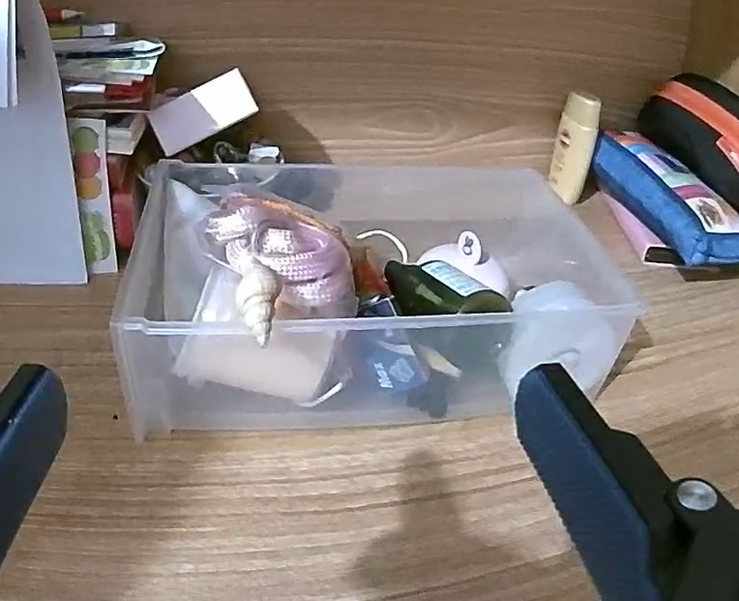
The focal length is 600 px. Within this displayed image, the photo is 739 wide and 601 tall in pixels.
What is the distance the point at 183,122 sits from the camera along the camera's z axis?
0.370 metres

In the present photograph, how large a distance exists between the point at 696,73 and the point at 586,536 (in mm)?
558

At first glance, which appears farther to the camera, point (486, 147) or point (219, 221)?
point (486, 147)

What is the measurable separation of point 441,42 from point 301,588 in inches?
16.05

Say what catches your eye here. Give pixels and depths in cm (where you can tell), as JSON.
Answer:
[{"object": "pink cord", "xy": [292, 252]}, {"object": "cream tube", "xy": [575, 140], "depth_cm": 48.2}, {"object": "dark bottle", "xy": [439, 287], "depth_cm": 29.0}, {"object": "white box", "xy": [204, 108], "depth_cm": 36.9}, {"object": "clear plastic bin", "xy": [561, 218]}]

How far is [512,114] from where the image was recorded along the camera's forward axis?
50.5 cm

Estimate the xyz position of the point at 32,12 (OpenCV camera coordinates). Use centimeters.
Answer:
(-17.0, -14.3, 24.0)

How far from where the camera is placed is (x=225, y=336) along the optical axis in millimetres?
240

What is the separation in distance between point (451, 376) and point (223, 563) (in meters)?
0.135

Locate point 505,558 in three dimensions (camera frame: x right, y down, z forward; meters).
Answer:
(0.063, 0.116, 0.243)

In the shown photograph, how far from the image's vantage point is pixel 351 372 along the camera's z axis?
270 mm

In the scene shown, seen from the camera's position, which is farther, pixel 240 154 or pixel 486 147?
pixel 486 147

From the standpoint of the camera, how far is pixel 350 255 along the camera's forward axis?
28.6 centimetres

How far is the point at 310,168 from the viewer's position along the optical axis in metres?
0.366

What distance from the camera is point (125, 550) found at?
224mm

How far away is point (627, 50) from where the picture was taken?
0.490 meters

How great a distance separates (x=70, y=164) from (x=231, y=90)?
4.68 inches

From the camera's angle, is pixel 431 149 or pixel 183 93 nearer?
pixel 183 93
